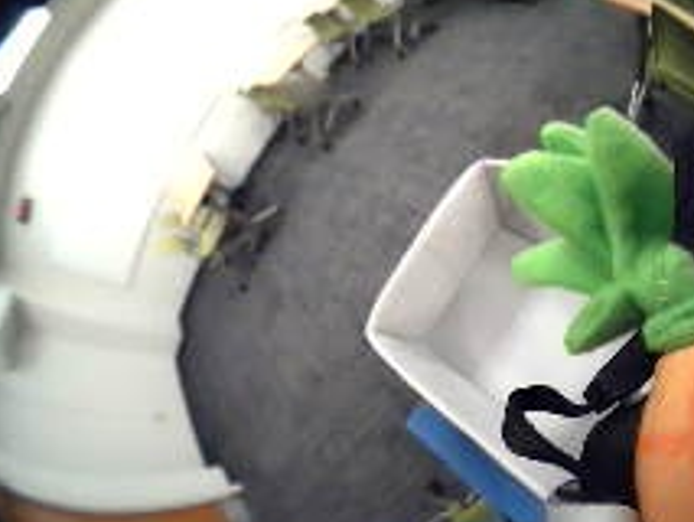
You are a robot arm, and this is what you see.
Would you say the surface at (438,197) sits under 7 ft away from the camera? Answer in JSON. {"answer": true}
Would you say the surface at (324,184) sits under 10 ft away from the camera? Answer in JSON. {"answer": true}
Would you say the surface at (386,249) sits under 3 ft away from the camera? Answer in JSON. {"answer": false}
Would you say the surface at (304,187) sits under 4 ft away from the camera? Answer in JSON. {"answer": false}
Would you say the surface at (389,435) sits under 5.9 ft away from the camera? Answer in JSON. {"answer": true}
